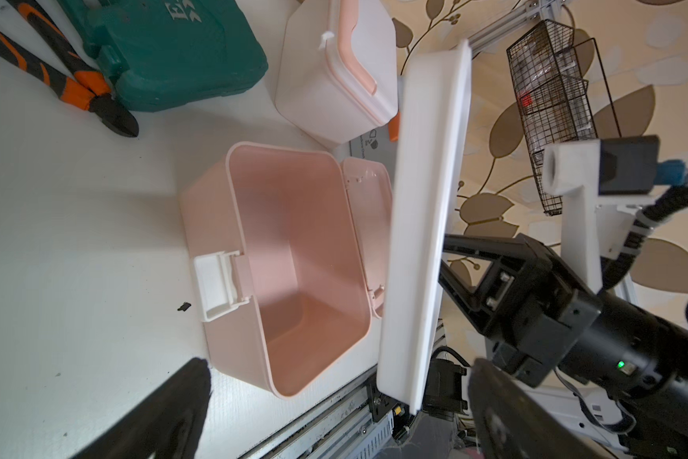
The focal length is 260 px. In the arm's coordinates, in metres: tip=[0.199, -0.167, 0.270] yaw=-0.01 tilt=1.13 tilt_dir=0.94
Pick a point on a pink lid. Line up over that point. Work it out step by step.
Pink lid: at (355, 166)
Spot straight below the gripper: (130, 345)
Offset right in the picture ≈ 0.167 m
Offset up in the picture ≈ 0.204 m
Picture right, in the arm's axes = (cos(yaw), sin(yaw)) = (cos(-0.01), sin(-0.01)) = (1.000, -0.010)
Picture up, in the arm's axes = (-sin(yaw), cos(yaw)) = (0.010, 1.000)
Move = offset right * picture right + offset up * picture up = 0.167 * (1.000, -0.010) + 0.204 * (0.010, 1.000) = (0.169, 0.202) m
Target = tip + move = (0.199, -0.167) + (0.169, 0.202) = (0.368, 0.035) m
Distance to move = sqrt(0.169^2 + 0.202^2) = 0.263 m
Lined up already (within 0.02 m)? 0.263 >= 0.02, so no
